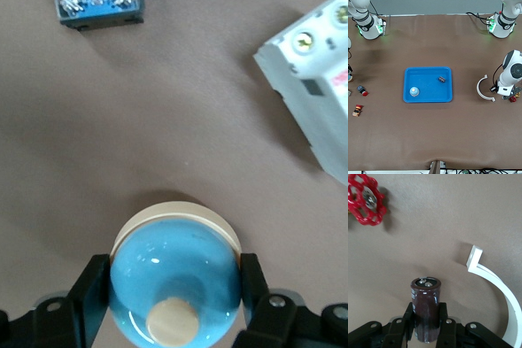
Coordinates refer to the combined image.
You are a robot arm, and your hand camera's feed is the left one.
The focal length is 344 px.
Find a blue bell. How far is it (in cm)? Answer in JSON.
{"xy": [174, 282], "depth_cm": 12.9}
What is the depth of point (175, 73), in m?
0.168
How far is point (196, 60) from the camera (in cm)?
16.8
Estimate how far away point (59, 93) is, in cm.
16.6
